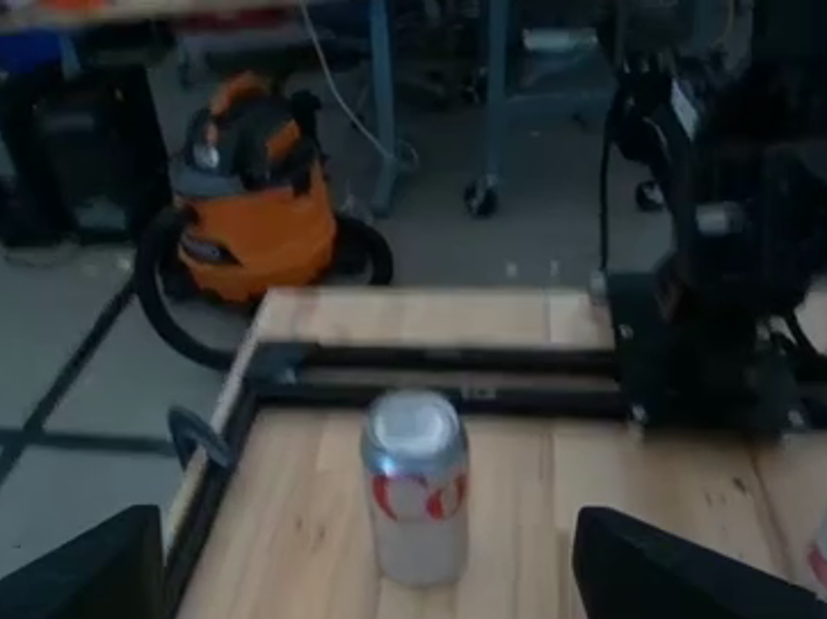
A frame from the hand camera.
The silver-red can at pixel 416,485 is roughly 5.9 cm across.
